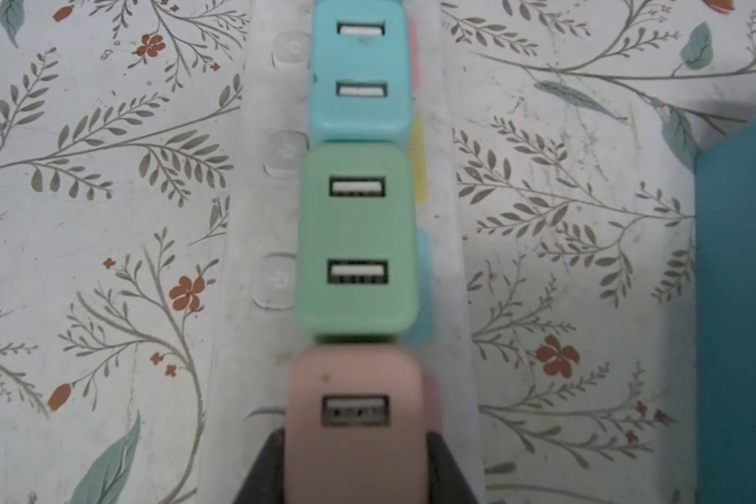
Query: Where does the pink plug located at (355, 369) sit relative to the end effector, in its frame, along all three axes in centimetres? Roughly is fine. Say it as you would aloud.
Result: right: zero centimetres, up: three centimetres and back: zero centimetres
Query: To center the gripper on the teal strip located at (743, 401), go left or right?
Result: right
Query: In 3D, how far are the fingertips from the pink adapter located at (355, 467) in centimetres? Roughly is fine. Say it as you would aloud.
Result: two centimetres
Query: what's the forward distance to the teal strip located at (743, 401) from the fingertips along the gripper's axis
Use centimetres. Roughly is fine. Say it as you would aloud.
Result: three centimetres
